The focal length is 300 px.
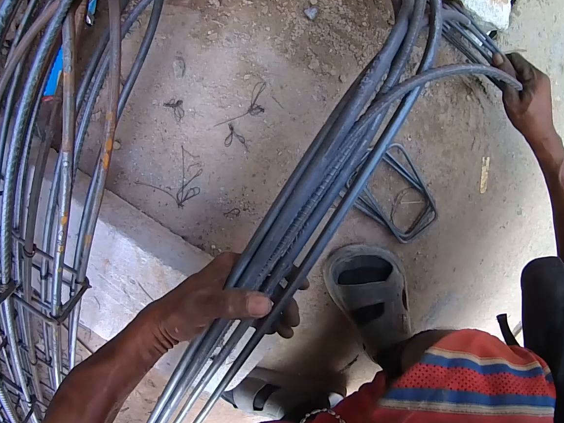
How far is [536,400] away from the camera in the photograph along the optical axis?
0.09 metres

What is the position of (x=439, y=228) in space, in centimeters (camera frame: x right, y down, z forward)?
(24.8, 2.6, 43.1)

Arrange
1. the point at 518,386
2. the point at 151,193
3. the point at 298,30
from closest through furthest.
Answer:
the point at 518,386 → the point at 298,30 → the point at 151,193

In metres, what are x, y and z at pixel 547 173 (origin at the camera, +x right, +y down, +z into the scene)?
(0.307, -0.046, 0.247)

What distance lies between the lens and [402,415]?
116mm

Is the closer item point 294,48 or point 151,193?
point 294,48

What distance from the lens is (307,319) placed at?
48.1cm

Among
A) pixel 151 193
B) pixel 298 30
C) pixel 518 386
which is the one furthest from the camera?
pixel 151 193

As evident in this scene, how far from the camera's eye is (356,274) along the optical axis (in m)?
0.43

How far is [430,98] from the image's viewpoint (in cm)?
36.7

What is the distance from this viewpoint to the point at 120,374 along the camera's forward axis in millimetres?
195

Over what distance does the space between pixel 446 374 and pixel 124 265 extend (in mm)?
362

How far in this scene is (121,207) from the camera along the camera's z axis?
370mm

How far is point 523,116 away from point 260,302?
326mm

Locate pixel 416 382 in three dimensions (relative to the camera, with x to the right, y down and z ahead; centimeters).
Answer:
(6.5, 8.6, 12.1)

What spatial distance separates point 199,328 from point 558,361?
0.824 feet

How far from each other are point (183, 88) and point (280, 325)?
0.31 metres

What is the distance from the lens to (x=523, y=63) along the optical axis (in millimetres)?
224

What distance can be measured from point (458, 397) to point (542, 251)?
57.5 cm

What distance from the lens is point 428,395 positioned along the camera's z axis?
114 millimetres

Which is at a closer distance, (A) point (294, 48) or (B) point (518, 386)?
(B) point (518, 386)

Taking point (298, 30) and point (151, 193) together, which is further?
point (151, 193)

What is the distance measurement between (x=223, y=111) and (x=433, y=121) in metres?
0.29
